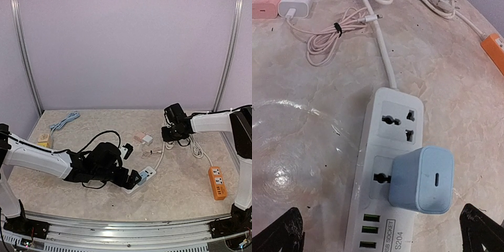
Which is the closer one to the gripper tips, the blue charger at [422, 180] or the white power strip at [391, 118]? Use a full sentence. Comparing distances from the fingertips to the blue charger at [422, 180] and to the white power strip at [391, 118], the shorter one belongs to the blue charger.
